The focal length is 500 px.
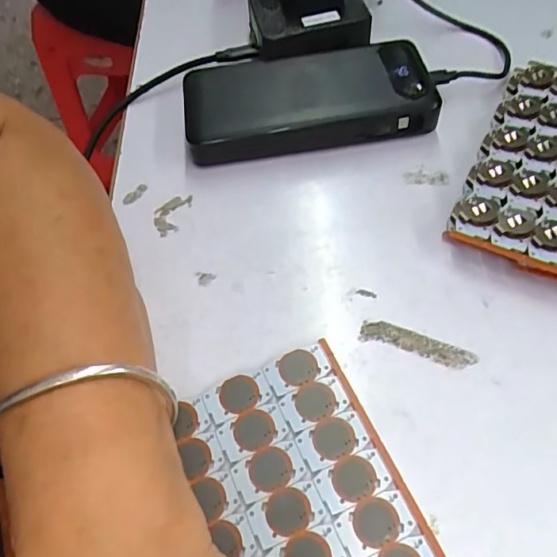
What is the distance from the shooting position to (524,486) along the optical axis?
0.682 feet

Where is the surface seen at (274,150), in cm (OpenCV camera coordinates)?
(-0.3, -8.2, 32.1)

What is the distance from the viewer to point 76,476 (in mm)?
163

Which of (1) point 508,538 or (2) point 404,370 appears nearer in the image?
(1) point 508,538

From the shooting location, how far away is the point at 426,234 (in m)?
0.286

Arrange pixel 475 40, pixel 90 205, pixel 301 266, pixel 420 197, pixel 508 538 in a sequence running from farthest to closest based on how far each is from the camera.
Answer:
1. pixel 475 40
2. pixel 420 197
3. pixel 301 266
4. pixel 90 205
5. pixel 508 538

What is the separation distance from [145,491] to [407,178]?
0.231 meters

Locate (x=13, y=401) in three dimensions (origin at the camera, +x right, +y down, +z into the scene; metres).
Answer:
(-0.095, 0.044, 0.180)

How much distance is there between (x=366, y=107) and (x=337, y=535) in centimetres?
24.2

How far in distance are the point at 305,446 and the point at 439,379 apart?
71 millimetres

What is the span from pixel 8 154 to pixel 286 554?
210 mm

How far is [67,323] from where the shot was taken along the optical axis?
0.630 feet

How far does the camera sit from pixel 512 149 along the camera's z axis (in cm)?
29.3

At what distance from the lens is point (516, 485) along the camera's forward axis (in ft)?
0.683

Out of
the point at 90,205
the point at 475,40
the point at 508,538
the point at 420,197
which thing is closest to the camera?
the point at 508,538

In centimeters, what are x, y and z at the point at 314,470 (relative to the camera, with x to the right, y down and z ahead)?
(1.5, 8.2, 21.4)

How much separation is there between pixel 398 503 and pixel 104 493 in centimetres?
11.6

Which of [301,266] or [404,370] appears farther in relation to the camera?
[301,266]

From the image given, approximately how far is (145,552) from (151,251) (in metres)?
0.169

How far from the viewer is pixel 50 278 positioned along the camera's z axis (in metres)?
0.202

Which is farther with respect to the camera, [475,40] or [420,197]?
[475,40]

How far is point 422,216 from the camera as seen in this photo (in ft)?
0.968

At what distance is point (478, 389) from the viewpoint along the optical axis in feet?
0.759
